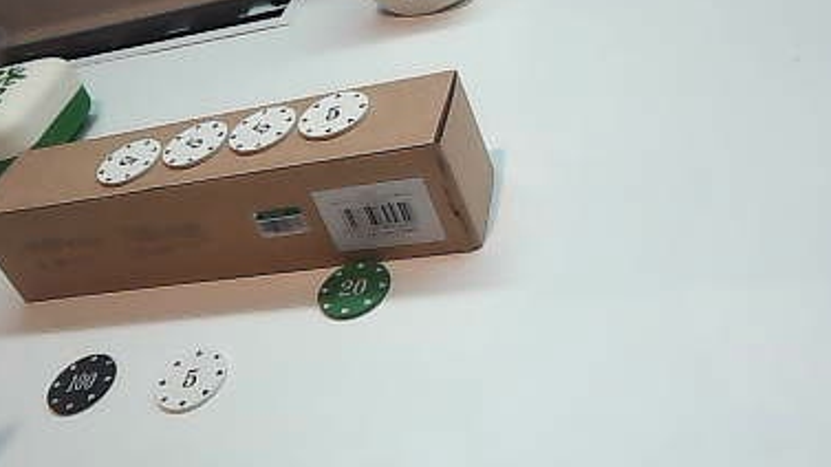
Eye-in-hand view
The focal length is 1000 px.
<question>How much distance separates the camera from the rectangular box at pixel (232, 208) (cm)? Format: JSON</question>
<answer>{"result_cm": 52.0}</answer>
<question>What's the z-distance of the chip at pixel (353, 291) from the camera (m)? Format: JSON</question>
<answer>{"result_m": 0.503}</answer>
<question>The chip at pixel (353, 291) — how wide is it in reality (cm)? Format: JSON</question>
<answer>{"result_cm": 3.9}</answer>
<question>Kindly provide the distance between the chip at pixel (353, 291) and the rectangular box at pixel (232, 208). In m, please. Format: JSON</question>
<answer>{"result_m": 0.077}</answer>
